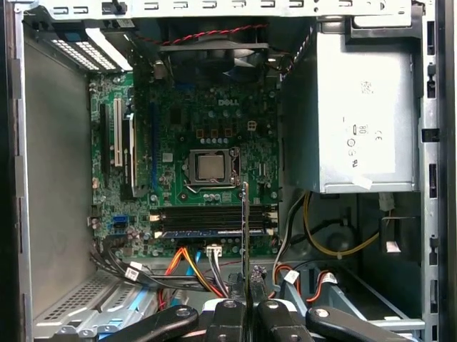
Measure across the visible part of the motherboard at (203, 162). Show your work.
Physical size ≈ 24.3 cm
Edges: (92, 162), (278, 162)
Size in the image = 278 - 92 = 186 px
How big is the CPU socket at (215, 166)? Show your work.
Physical size ≈ 7.0 cm
Edges: (185, 168), (239, 166)
Size in the image = sqrt((239 - 185)^2 + (168 - 166)^2) = 54 px
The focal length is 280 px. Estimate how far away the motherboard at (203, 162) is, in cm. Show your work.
Distance = focal length * physical size / size in the image = 280 * 24.3 / 186 = 36.6 cm
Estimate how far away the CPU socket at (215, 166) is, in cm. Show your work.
Distance = focal length * physical size / size in the image = 280 * 7.0 / 54 = 36.3 cm
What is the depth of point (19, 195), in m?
0.218
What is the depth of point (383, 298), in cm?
27.8
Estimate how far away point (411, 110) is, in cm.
22.8
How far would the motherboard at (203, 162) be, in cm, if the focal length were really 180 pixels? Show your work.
Distance = focal length * physical size / size in the image = 180 * 24.3 / 186 = 23.5 cm
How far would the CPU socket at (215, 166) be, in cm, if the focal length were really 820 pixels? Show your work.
Distance = focal length * physical size / size in the image = 820 * 7.0 / 54 = 106.3 cm
